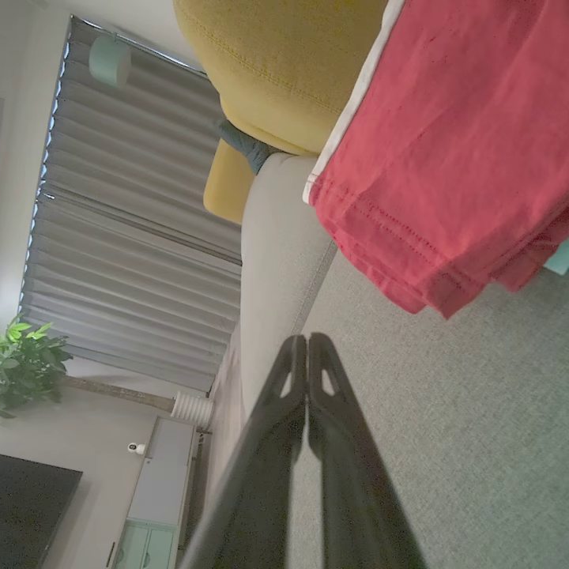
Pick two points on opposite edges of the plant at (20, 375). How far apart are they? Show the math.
True span: about 74.3 cm
Endpoints: (10, 417), (32, 328)
Span in pixels = sqrt((32 - 10)^2 + (417 - 328)^2) = 92 px
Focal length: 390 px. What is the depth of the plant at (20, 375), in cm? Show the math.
Depth = focal length * true span / span in pixels = 390 * 74.3 / 92 = 315.0 cm
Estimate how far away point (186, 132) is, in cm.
346.0
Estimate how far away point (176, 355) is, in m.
4.242
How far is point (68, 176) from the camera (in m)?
3.463
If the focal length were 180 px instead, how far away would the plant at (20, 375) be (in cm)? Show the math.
Depth = focal length * true span / span in pixels = 180 * 74.3 / 92 = 145.4 cm
